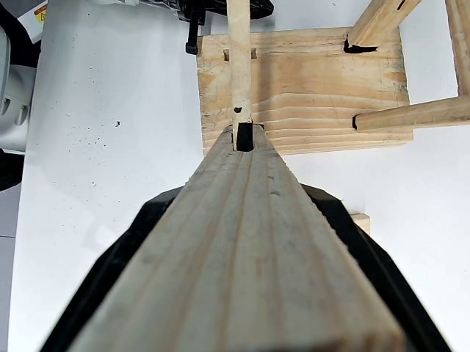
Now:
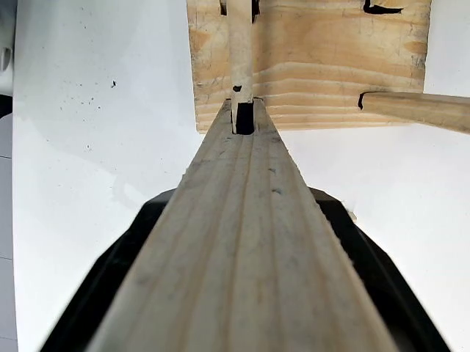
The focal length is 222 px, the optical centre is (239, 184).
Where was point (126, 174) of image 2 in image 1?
[129, 204]
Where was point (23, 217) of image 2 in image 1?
[22, 264]
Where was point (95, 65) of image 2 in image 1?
[102, 111]
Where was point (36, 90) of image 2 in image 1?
[47, 138]
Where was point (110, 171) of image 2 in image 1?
[113, 203]
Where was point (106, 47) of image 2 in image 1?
[112, 95]
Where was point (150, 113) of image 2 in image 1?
[151, 144]
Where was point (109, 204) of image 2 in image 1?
[112, 238]
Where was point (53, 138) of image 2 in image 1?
[60, 179]
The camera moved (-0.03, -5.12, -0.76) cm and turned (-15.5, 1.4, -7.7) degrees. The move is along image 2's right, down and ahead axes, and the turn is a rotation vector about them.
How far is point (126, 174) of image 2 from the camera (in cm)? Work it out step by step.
Same point in image 1: (129, 204)
Lens distortion: small
Without the rotation = (129, 204) rotated by (15.5, -1.4, 7.7) degrees = (122, 127)
Parallax in y = 127 - 174 = -47 px
Pixels from centre = 127 - 184 = -57 px
Depth = (focal length · move down - pixels from centre · move ahead) / parallax = (222 · (-5.12) - (-57) · (-0.76)) / (-47) = (-1136.64 - 43.32) / (-47) = -1179.96 / (-47) = 25.1 cm
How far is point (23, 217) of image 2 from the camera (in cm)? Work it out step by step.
Same point in image 1: (22, 264)
Lens distortion: small
Without the rotation = (22, 264) rotated by (15.5, -1.4, 7.7) degrees = (16, 173)
Parallax in y = 173 - 217 = -44 px
Pixels from centre = 173 - 184 = -11 px
Depth = (focal length · move down - pixels from centre · move ahead) / parallax = (222 · (-5.12) - (-11) · (-0.76)) / (-44) = (-1136.64 - 8.36) / (-44) = -1145 / (-44) = 26.0 cm
